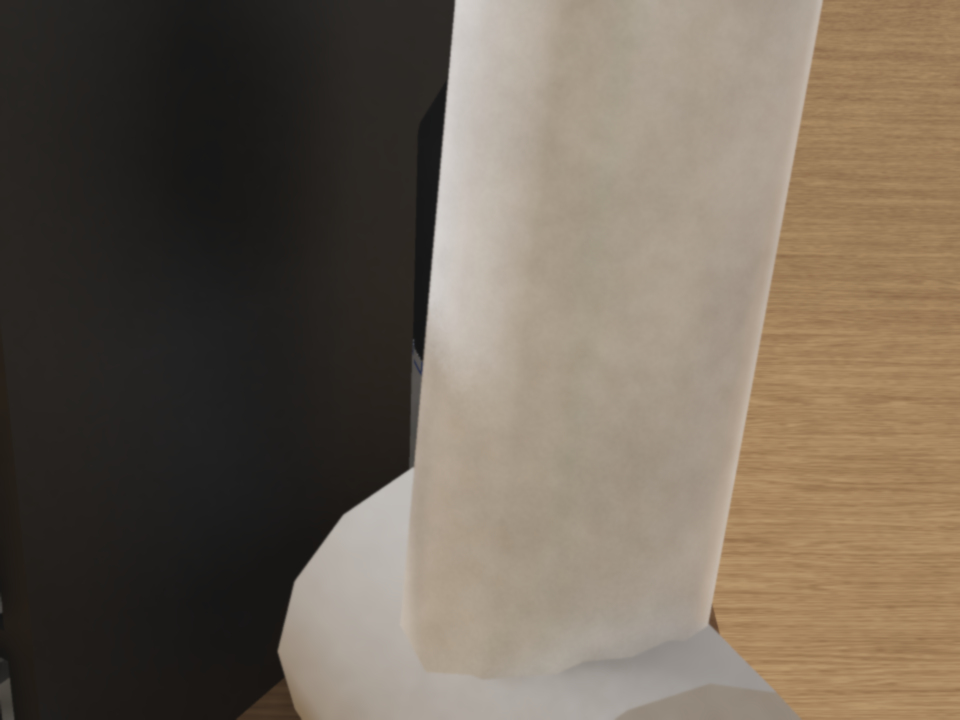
Q: How far away does the point at (76, 609) sit from the point where this was shot? Answer in a sentence.
A: The point at (76, 609) sits 61.1cm from the camera.
Q: what is distance of the point at (491, 326) to the camera
Answer in a sentence.
A: The point at (491, 326) has a depth from the camera of 39.1cm.
Q: What's the length of the vector from the point at (534, 112) to the point at (250, 656)? Answer in a sentence.
A: Taking depth into account, the point at (534, 112) and the point at (250, 656) are 39.5cm apart.
Q: Can you tell how far the point at (90, 514) is from the camera? Answer in a sentence.
A: The z-distance from the camera to the point at (90, 514) is 60.3cm.
Q: Which one's further back, the point at (824, 46) or the point at (534, 112)? Answer in a sentence.
A: Comparing how far the point at (824, 46) and the point at (534, 112) are from the camera, the farther is the point at (824, 46).
Q: How far is the point at (250, 656) from me, looking through this camera? Answer in a sentence.
A: The point at (250, 656) lies at roughly 71.4cm from the camera.
Q: Estimate, in the real 3D scene, the distance from the point at (76, 609) to the point at (437, 158). Answer in a sentence.
A: The direct distance between the point at (76, 609) and the point at (437, 158) works out to 18.5cm.
Q: What distance is the point at (437, 158) from the camera at? Answer in a sentence.
A: Seen from the camera, the point at (437, 158) lies at a depth of 60.5cm.
